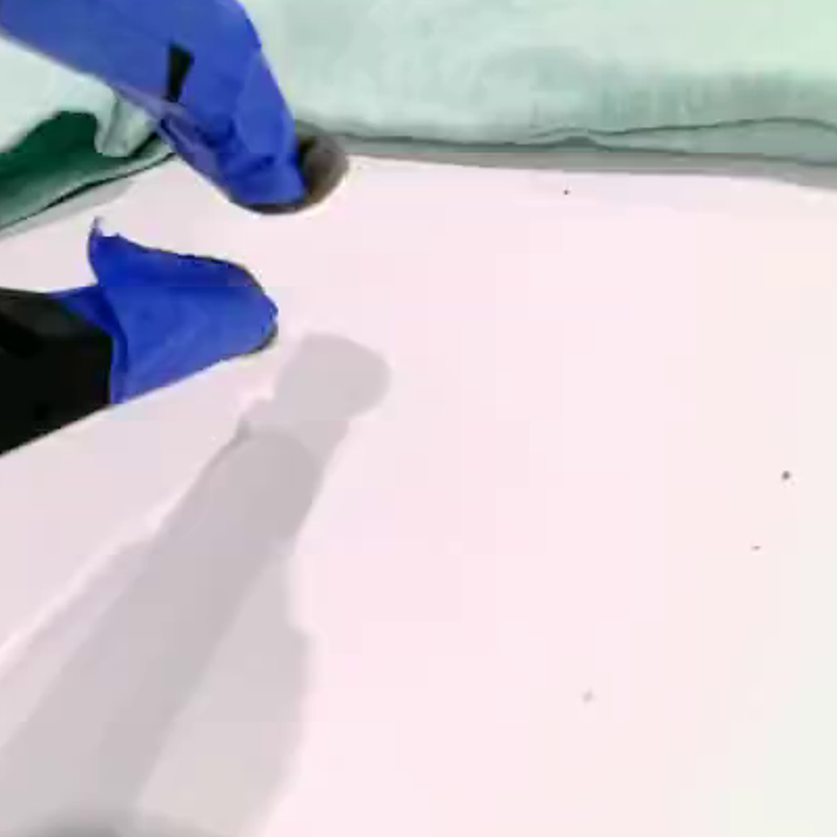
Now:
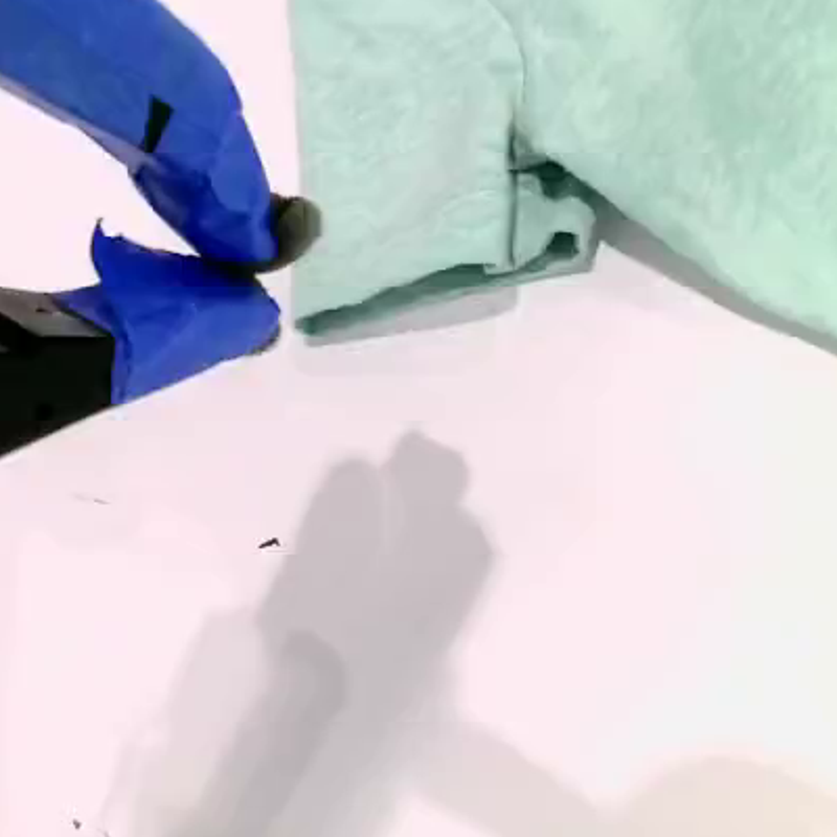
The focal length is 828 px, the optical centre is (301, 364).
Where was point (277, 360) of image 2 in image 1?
out of view
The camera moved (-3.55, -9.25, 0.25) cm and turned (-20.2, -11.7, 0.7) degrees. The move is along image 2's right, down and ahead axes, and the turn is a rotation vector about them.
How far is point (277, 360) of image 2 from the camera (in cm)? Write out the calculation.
Same point in image 1: out of view, so can't triangulate
Estimated depth ≈ 18.6 cm
